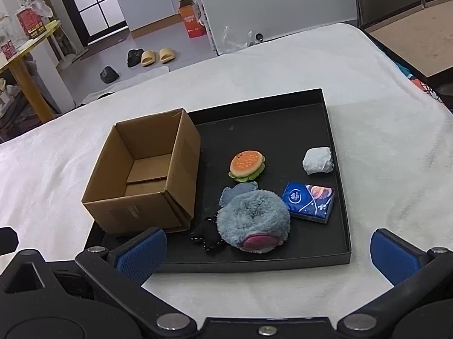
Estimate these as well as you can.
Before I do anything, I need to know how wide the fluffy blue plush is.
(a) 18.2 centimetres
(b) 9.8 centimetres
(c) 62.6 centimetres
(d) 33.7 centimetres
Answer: (b)
